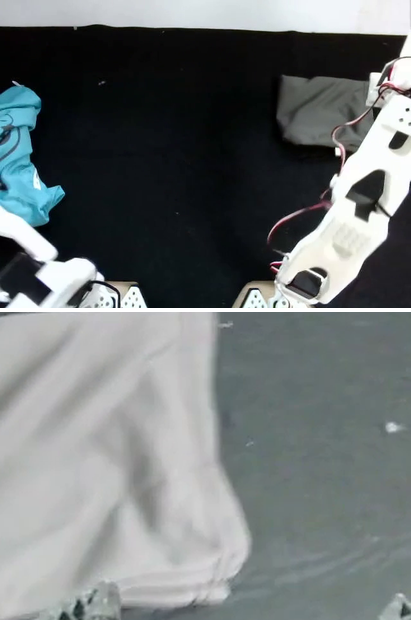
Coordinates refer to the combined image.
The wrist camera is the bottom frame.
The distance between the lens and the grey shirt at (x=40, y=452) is 28.6 centimetres.
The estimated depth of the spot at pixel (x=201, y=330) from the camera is 32.8 centimetres.
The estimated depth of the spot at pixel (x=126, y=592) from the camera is 27.5 centimetres.
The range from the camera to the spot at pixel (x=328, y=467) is 34.9 centimetres.
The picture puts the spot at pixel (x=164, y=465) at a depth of 29.9 centimetres.
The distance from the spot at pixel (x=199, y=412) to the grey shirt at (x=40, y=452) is 8.8 centimetres.
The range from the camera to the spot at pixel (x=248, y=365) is 35.1 centimetres.
